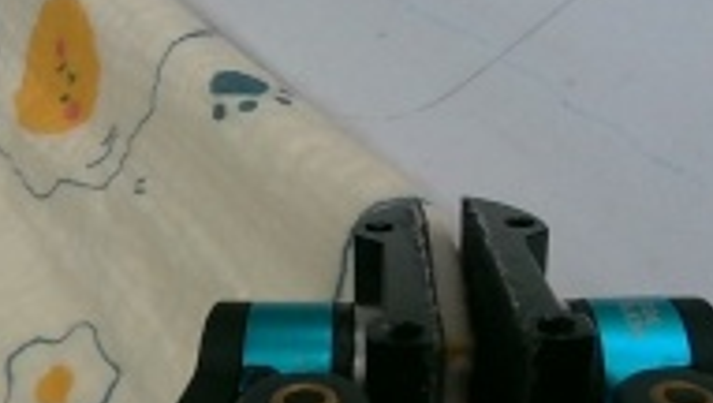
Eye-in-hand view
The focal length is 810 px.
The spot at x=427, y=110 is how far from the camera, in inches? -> The spot at x=427, y=110 lies at roughly 7.3in from the camera.
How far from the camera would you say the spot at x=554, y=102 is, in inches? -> The spot at x=554, y=102 appears at a camera distance of 6.9in.
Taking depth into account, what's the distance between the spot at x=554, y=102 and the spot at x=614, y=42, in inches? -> Taking depth into account, the spot at x=554, y=102 and the spot at x=614, y=42 are 0.8in apart.
